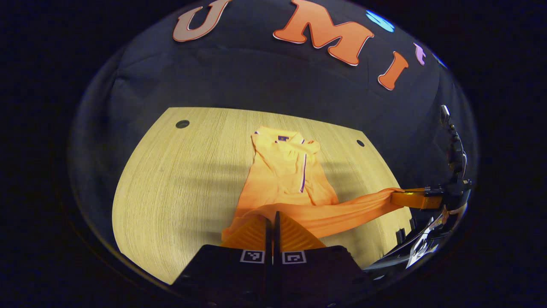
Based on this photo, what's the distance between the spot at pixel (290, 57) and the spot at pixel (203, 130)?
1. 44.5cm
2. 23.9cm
1. 44.5cm
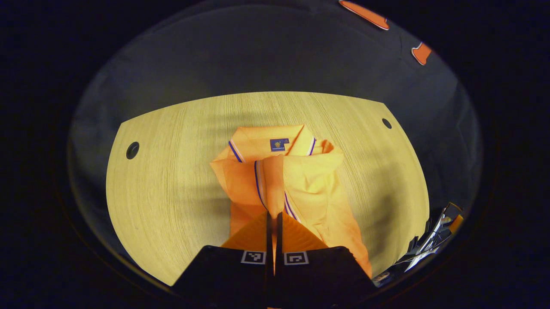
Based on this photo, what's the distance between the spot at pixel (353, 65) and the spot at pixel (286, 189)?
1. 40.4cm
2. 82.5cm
1. 40.4cm
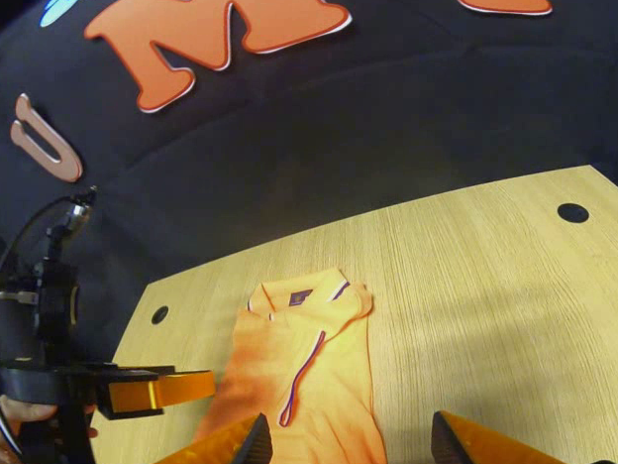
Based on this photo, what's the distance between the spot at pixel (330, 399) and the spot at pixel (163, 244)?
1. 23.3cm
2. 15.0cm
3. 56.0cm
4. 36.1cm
3. 56.0cm
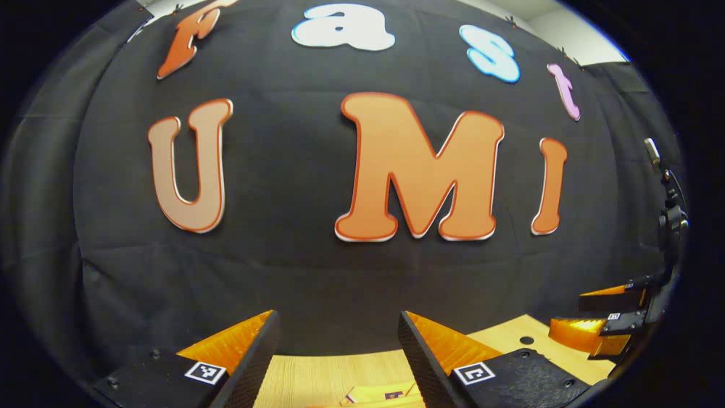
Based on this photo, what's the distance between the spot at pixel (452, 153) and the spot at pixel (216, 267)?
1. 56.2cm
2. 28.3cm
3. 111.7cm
1. 56.2cm
